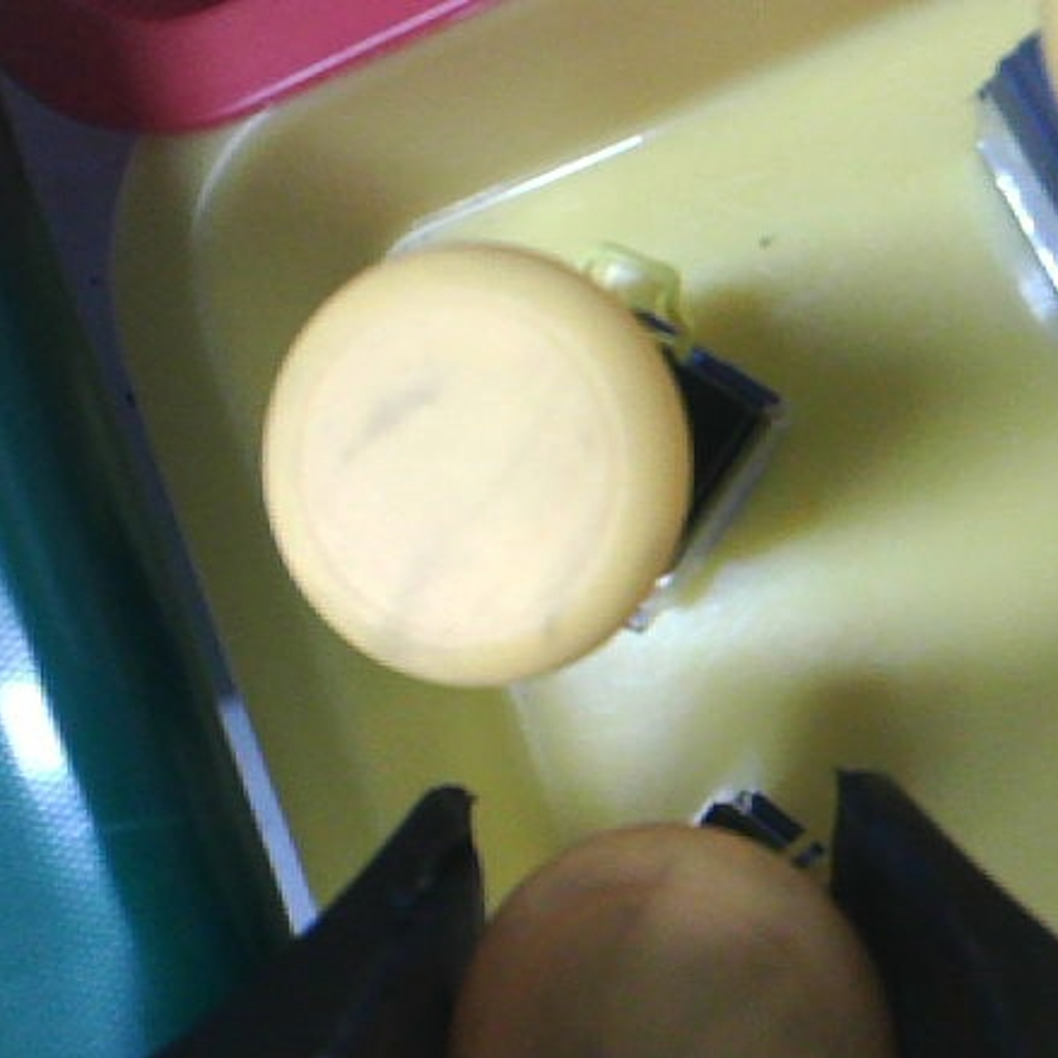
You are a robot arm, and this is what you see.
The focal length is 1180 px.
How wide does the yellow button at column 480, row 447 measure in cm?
3.9 cm

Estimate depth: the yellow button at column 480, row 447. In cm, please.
10.1 cm

